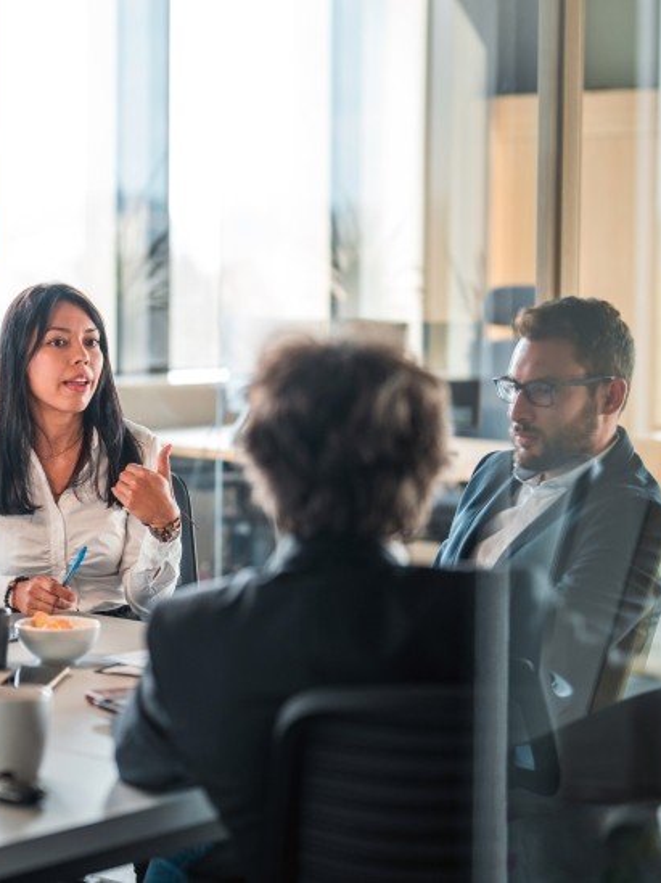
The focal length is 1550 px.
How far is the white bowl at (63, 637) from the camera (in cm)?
210.5
